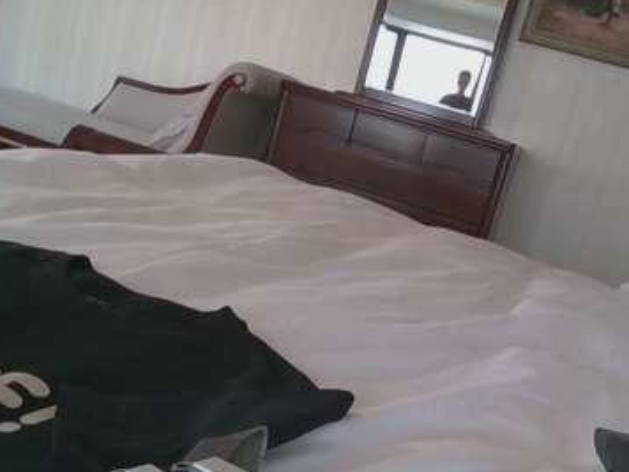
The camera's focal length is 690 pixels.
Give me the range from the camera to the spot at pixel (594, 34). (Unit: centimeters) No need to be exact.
334 centimeters
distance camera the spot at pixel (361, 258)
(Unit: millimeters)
1091 millimeters
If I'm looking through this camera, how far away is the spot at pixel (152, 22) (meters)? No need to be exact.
4.18 meters
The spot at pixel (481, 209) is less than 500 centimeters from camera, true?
yep
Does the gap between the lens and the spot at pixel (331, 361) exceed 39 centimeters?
yep
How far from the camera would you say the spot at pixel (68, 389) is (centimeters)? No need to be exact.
48 centimeters
